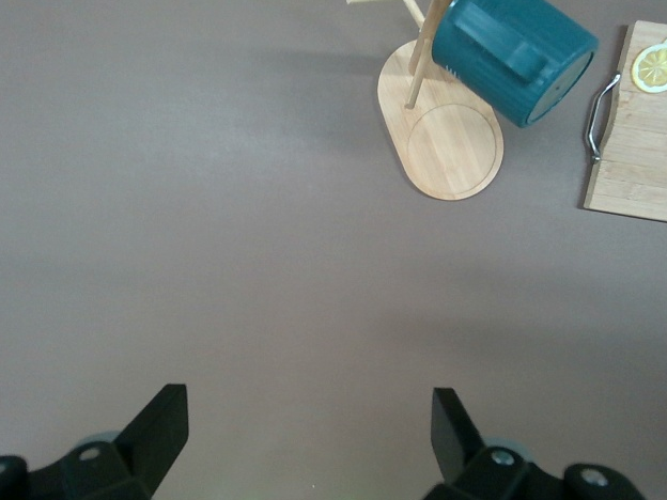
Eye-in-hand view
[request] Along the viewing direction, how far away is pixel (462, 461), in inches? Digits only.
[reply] 4.5
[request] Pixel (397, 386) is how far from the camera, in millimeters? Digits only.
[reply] 615
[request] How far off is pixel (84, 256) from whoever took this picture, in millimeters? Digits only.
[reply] 619
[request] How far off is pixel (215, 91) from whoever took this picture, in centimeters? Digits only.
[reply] 57.6
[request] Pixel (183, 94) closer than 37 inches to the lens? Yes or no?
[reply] yes
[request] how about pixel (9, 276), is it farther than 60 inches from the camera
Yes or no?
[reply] no
